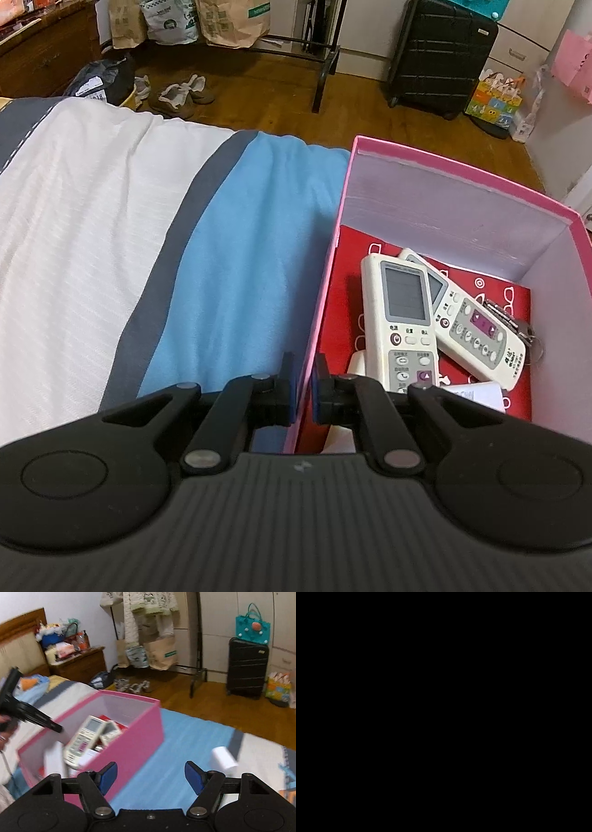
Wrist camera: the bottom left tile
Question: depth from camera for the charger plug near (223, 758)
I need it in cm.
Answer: 24.8cm

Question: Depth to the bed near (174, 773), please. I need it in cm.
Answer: 29.9cm

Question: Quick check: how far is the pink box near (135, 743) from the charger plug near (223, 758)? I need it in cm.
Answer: 15.9cm

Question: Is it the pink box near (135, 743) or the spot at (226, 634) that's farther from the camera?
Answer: the spot at (226, 634)

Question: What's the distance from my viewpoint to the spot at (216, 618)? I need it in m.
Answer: 1.194m

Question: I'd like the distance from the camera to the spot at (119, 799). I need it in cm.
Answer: 26.0cm

